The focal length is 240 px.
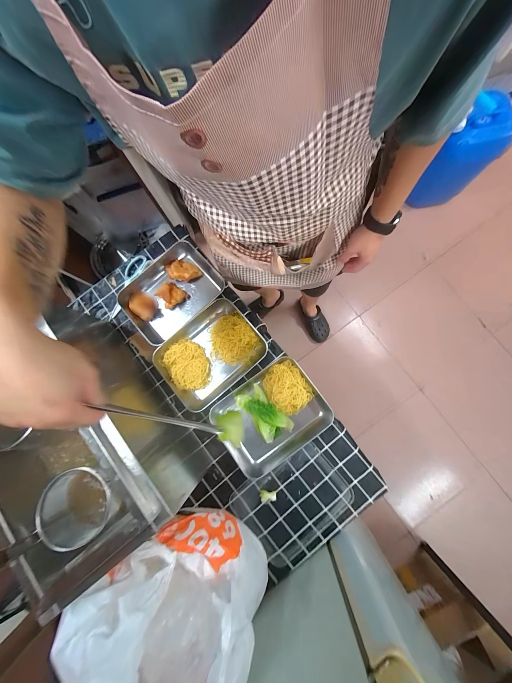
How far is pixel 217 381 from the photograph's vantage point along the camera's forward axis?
2.072ft

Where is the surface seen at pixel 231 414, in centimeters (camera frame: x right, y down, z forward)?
(-4.4, 13.1, 43.2)

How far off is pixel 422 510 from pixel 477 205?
5.550 ft

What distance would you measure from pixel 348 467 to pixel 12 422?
627mm

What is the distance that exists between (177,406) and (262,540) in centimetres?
37.9

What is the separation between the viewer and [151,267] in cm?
68.9

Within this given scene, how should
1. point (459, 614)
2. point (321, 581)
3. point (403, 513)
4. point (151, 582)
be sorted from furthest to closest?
1. point (403, 513)
2. point (459, 614)
3. point (321, 581)
4. point (151, 582)

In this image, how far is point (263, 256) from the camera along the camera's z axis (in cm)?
47.5

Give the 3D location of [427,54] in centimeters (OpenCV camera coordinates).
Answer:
(13.1, -21.9, 18.2)

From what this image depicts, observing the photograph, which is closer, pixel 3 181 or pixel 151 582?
pixel 3 181

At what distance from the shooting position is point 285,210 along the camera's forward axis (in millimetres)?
290

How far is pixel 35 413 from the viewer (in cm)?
23.5

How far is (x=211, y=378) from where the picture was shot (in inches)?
24.88

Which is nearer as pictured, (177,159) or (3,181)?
(177,159)

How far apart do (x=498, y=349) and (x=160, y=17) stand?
68.35 inches

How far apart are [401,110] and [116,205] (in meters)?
1.371

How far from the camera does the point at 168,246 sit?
2.306ft

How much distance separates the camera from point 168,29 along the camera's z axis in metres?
0.159

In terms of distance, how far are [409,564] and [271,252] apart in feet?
5.000

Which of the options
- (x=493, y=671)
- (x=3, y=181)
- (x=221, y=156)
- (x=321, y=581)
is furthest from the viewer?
(x=493, y=671)

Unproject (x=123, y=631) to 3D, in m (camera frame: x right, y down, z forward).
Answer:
(-0.196, 0.429, 0.354)

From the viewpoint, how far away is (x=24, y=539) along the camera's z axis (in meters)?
0.381

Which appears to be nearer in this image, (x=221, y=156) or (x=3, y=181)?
(x=221, y=156)
